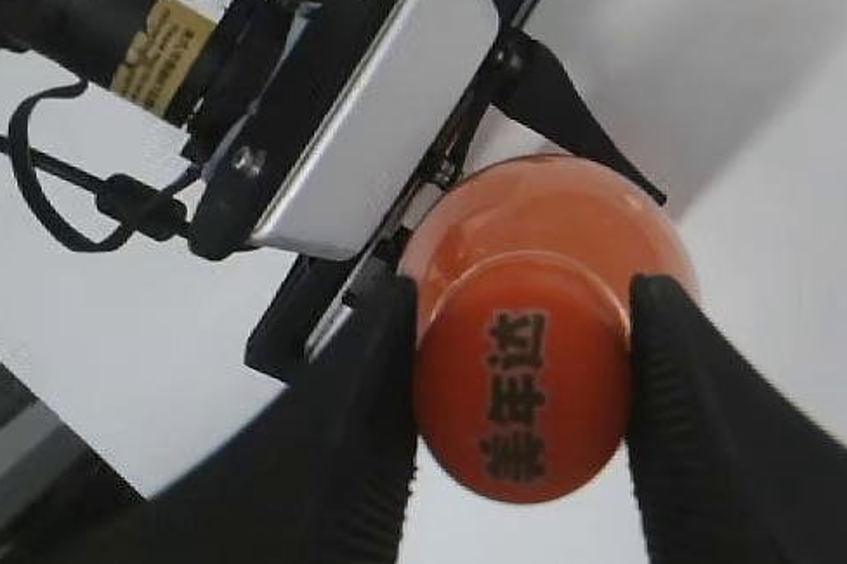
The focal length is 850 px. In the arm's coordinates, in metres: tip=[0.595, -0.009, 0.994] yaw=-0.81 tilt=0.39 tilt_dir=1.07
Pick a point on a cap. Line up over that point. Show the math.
Cap: pixel (518, 389)
Where the gripper would land: (526, 344)
Gap right in the image ~ 0.000 m
Gap up in the image ~ -0.003 m
Image right, in the arm's axes = (cos(yaw), sin(yaw)) = (cos(-0.81), sin(-0.81)) = (0.689, -0.724)
Image up, in the arm's axes = (-sin(yaw), cos(yaw)) = (0.724, 0.689)
Move = gap right * image right + gap up * image up = 0.000 * (0.689, -0.724) + (-0.003) * (0.724, 0.689) = (-0.002, -0.002) m
Goal = tip + move = (0.595, -0.009) + (-0.002, -0.002) = (0.593, -0.011) m
Length of the move = sqrt((-0.002)**2 + (-0.002)**2) = 0.003 m
Lined up to begin with (within 0.02 m)? 0.003 < 0.02, so yes
